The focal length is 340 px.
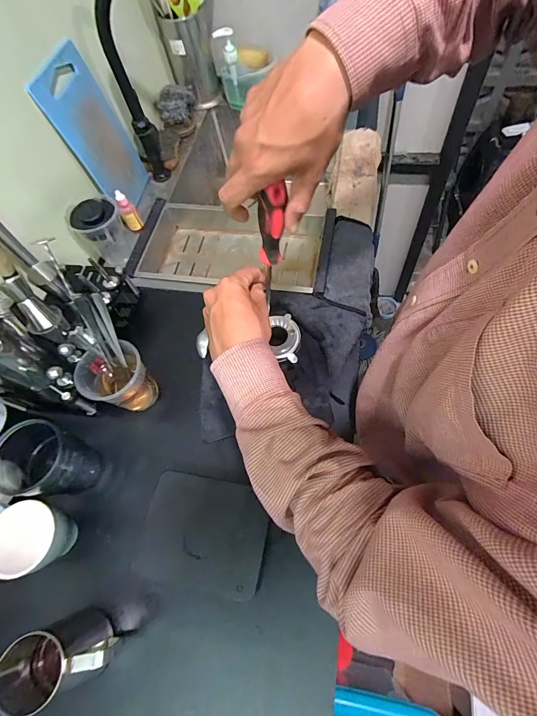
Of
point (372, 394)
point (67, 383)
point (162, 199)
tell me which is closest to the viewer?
point (372, 394)

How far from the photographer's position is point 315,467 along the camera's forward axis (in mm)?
285

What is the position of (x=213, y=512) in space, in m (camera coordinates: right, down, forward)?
(-0.069, 0.201, 0.440)

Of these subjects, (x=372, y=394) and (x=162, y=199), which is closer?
(x=372, y=394)

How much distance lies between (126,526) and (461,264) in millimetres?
505

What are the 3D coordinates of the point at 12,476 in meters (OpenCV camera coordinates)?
(-0.335, 0.158, 0.473)

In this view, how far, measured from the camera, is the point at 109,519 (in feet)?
1.561

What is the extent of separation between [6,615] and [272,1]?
4.066 feet

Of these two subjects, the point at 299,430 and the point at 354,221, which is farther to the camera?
the point at 354,221

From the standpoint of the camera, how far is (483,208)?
254mm

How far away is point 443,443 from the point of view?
24.8cm

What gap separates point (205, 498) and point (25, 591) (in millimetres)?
263

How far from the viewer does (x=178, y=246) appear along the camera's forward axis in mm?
761

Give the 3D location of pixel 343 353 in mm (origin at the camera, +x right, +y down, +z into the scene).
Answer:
(123, -5, 544)

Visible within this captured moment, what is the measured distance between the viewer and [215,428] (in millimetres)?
524

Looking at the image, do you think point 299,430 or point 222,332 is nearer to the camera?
point 299,430

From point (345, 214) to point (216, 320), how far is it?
456 millimetres

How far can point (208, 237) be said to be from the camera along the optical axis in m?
0.766

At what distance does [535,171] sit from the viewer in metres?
0.204

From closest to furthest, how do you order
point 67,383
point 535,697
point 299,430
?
point 535,697
point 299,430
point 67,383

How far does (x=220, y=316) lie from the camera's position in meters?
0.369

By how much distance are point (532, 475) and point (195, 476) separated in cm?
38.8

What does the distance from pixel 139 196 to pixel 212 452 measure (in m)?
0.579
